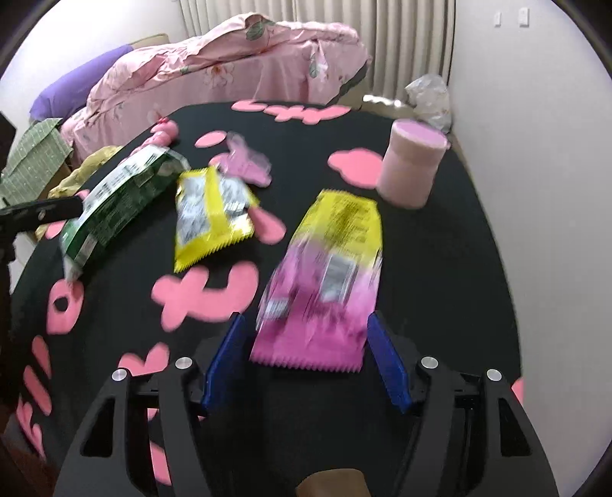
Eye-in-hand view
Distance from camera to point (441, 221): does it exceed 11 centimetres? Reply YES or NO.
YES
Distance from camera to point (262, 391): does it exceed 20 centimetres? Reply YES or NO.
NO
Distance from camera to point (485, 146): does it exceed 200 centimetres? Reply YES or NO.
NO
